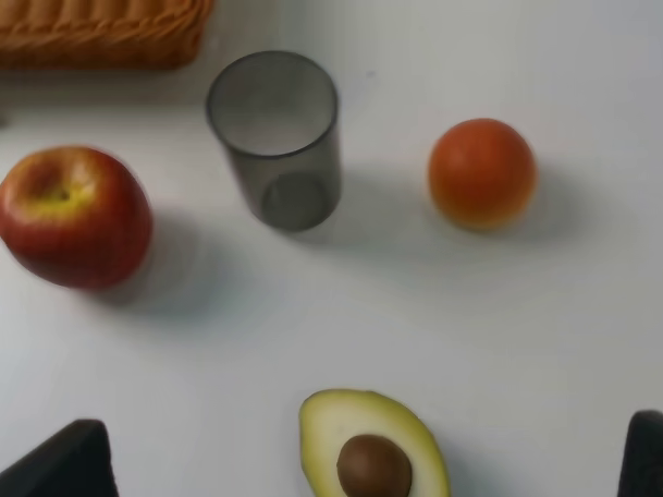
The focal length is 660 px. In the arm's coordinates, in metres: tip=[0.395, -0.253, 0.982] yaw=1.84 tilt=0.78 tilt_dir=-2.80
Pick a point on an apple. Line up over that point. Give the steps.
Apple: at (75, 216)
Spot straight below the gripper: (371, 490)
Offset right in the picture ≈ -0.147 m
Offset up in the picture ≈ 0.133 m
Picture right, in the arm's axes = (cos(yaw), sin(yaw)) = (cos(1.84), sin(1.84)) = (-0.266, 0.964)
Picture up, in the arm's axes = (-sin(yaw), cos(yaw)) = (-0.964, -0.266)
Move = offset right × picture right + offset up × picture up = -0.147 × (-0.266, 0.964) + 0.133 × (-0.964, -0.266) = (-0.089, -0.177) m
Target = tip + move = (0.395, -0.253) + (-0.089, -0.177) = (0.306, -0.430) m
Length of the move = √((-0.089)² + (-0.177)²) = 0.198 m
Lined up before the move (within 0.02 m)? 0.198 ≥ 0.02, so no
